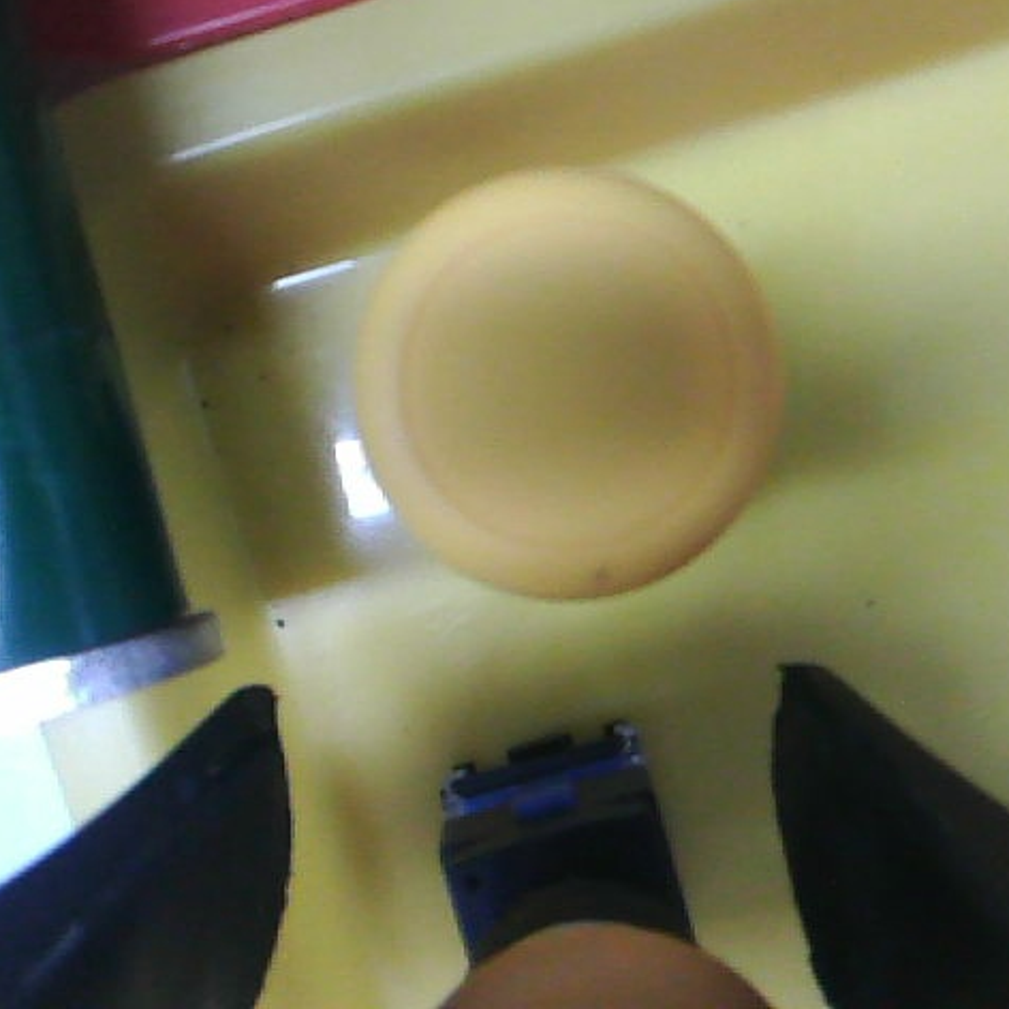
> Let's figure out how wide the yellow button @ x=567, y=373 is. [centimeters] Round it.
4 cm.
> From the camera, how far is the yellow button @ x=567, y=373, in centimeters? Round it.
9 cm.
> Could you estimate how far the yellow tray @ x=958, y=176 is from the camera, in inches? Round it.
7 in.
